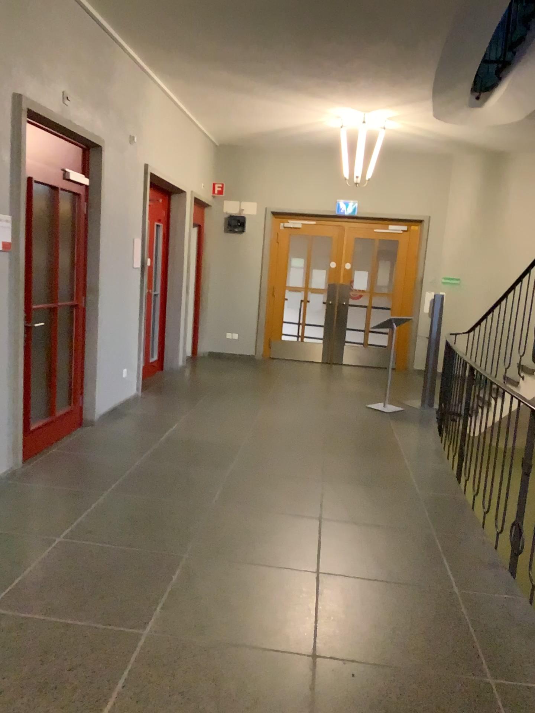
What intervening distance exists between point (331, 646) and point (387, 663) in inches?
8.9

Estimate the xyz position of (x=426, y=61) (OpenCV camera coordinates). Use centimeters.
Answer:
(131, -236, 490)

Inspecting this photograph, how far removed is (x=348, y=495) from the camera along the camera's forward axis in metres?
4.03

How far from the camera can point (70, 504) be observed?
3570 millimetres

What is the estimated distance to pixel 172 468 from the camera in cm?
430

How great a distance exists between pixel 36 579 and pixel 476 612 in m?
2.02

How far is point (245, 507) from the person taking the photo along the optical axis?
372cm

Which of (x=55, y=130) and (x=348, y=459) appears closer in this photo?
(x=55, y=130)

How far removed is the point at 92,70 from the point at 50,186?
1192mm

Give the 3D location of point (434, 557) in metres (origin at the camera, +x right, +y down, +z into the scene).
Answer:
(0.91, 1.13, 3.25)

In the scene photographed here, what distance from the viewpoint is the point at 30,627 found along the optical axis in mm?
2387

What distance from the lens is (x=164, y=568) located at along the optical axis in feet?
9.53

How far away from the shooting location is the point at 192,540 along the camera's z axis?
3227 millimetres

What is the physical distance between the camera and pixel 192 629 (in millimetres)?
2459

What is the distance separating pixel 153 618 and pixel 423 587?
1310 millimetres

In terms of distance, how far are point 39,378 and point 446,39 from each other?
3.96 meters

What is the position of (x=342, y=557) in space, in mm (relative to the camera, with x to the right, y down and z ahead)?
(405, 1107, 3170)

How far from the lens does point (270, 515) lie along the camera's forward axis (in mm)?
3631

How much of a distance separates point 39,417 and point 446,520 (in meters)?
2.92
